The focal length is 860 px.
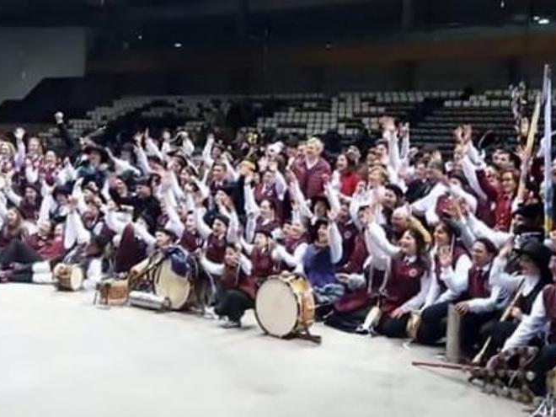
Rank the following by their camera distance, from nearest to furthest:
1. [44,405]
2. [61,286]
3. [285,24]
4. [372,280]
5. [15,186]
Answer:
[44,405] < [372,280] < [61,286] < [15,186] < [285,24]

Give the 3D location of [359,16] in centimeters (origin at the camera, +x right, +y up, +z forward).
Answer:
(226, 533, 2389)

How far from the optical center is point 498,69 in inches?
839

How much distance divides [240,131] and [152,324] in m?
12.7

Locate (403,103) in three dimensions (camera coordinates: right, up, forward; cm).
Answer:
(316, 264, 2156)

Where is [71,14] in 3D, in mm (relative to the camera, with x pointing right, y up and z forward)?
(-6586, 6172, 27544)

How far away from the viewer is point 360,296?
27.2 feet

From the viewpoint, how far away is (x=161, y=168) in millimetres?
11988

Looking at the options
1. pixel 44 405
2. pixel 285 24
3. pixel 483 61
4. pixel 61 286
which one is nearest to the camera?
pixel 44 405

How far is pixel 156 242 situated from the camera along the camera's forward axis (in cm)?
955

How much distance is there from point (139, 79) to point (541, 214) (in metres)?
23.9

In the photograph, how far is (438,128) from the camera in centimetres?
1927

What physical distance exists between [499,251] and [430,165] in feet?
8.36

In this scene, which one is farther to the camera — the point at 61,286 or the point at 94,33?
the point at 94,33

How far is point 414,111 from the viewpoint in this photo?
2059cm

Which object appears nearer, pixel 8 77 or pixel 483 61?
pixel 483 61

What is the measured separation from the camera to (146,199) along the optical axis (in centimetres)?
1110

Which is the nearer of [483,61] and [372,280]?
[372,280]

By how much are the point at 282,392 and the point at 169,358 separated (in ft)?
4.28

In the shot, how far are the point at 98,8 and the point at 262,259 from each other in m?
20.8

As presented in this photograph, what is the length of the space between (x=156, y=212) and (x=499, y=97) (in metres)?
11.6

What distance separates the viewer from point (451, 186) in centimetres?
863

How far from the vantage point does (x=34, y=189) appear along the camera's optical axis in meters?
12.9
